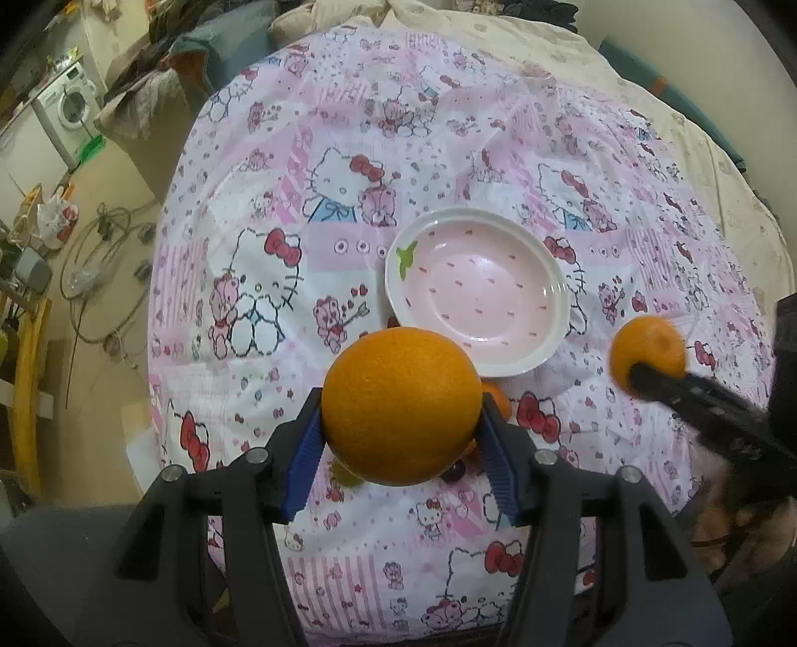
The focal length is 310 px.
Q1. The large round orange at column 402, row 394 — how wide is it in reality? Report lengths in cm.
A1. 5.5 cm

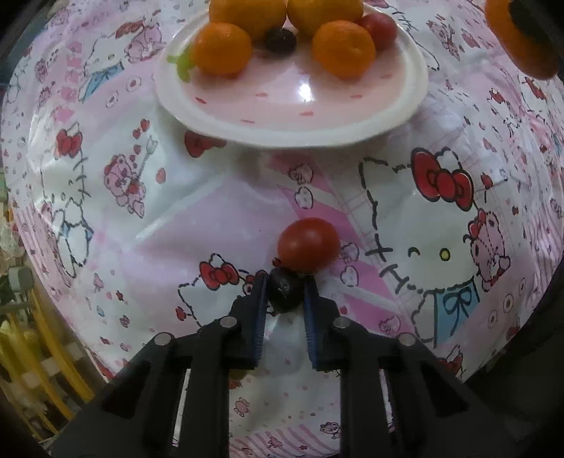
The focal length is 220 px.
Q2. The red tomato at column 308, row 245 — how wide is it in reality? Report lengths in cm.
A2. 3.2 cm

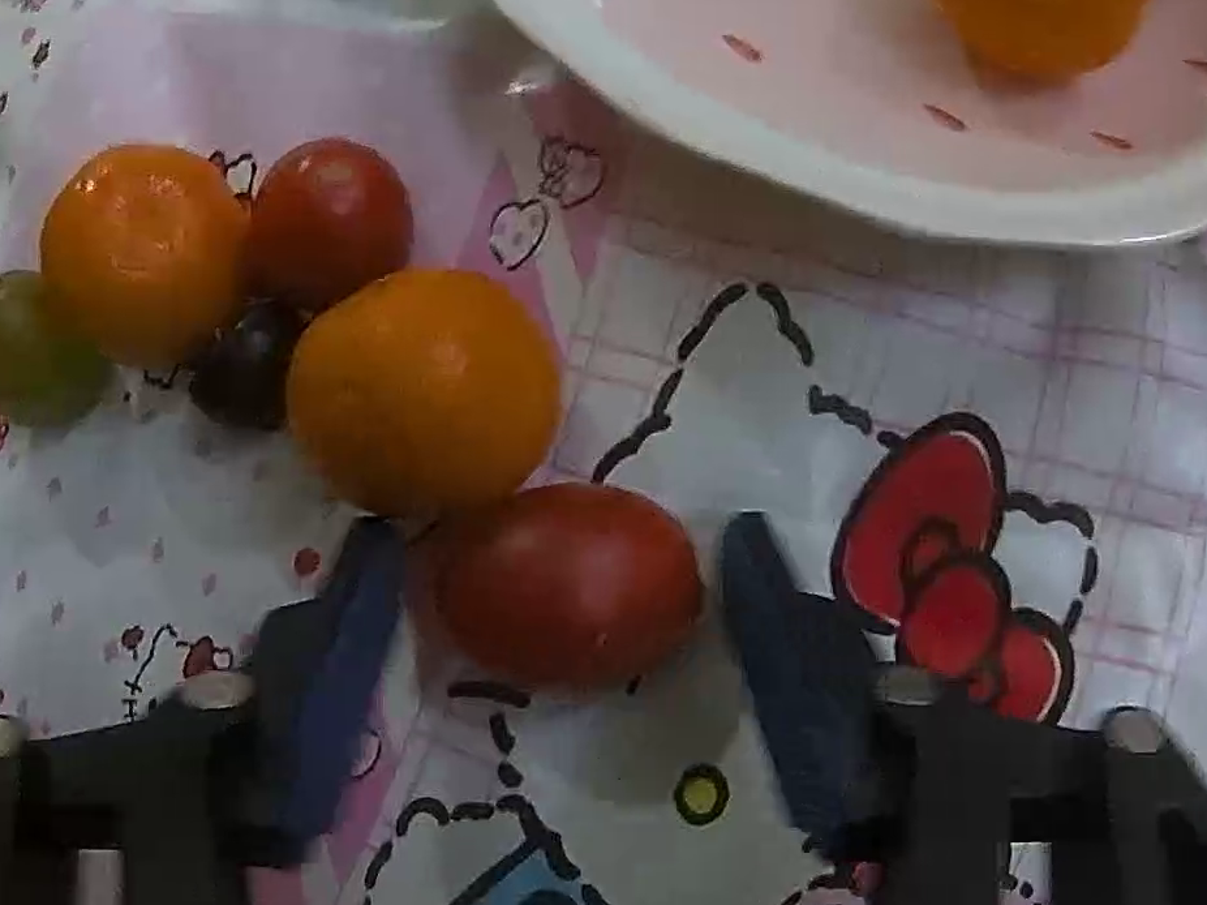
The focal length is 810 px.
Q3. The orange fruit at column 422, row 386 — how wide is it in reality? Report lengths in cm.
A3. 4.1 cm

